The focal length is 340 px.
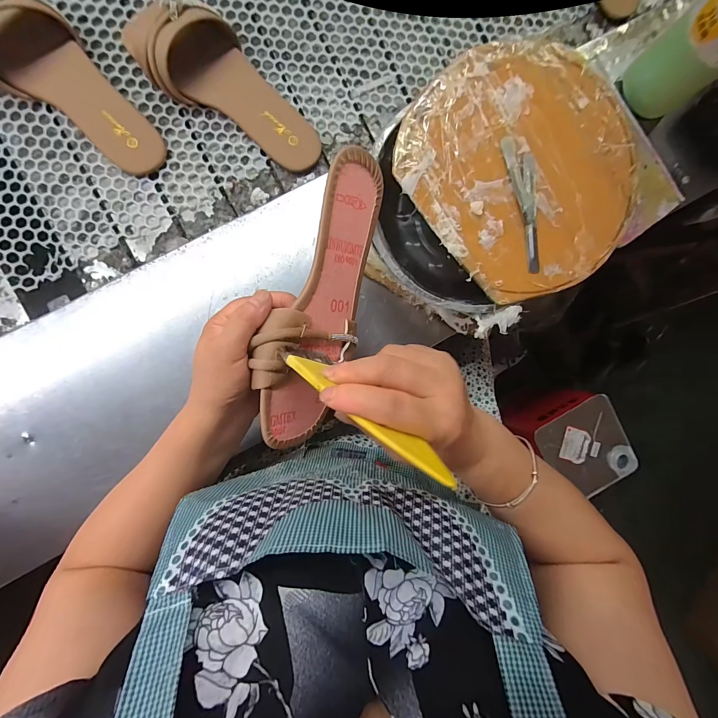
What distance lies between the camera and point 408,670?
0.18 metres

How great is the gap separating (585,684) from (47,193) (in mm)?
667

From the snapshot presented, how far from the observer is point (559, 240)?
13.70 inches

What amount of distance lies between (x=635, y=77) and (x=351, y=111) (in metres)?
0.36

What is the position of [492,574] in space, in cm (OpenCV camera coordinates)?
(9.1, 14.7, 22.9)

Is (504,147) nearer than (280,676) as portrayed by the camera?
No

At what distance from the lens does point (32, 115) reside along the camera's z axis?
0.40m

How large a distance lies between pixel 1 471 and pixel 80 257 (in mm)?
257

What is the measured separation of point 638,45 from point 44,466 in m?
0.90

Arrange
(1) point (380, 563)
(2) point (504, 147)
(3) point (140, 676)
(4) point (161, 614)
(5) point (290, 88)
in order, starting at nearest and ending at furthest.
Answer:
1. (3) point (140, 676)
2. (4) point (161, 614)
3. (1) point (380, 563)
4. (2) point (504, 147)
5. (5) point (290, 88)

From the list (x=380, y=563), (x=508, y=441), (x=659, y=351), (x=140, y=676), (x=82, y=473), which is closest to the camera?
(x=140, y=676)

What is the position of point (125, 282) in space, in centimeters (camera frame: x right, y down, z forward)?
(-26.7, -8.7, 38.5)

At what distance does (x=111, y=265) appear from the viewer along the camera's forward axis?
0.40 meters

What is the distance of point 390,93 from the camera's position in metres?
0.43

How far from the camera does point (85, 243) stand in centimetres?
40.1

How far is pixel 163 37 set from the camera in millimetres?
354

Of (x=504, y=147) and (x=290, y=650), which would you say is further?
(x=504, y=147)

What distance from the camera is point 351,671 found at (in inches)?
6.94

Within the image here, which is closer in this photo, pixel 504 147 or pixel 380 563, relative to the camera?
pixel 380 563

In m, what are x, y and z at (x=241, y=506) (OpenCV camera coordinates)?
(-0.085, 0.107, 0.243)

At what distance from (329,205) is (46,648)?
39.2 centimetres

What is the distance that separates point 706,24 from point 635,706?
596 millimetres

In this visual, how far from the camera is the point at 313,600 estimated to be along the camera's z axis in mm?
207
